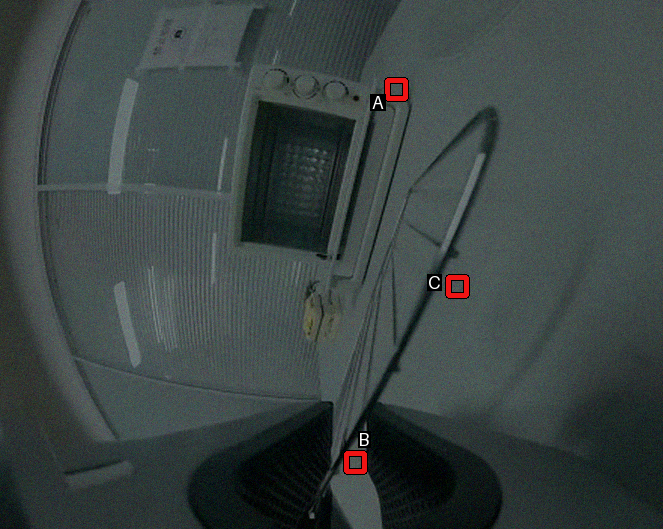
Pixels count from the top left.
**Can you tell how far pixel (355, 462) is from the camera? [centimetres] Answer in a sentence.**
I'd estimate 25.5 cm.

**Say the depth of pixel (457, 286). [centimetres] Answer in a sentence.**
The camera is 13.8 cm from pixel (457, 286).

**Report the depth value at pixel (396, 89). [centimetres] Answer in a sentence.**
It's 33.1 cm away.

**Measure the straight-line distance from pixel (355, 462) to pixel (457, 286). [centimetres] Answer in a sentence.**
I get 30.2 cm.

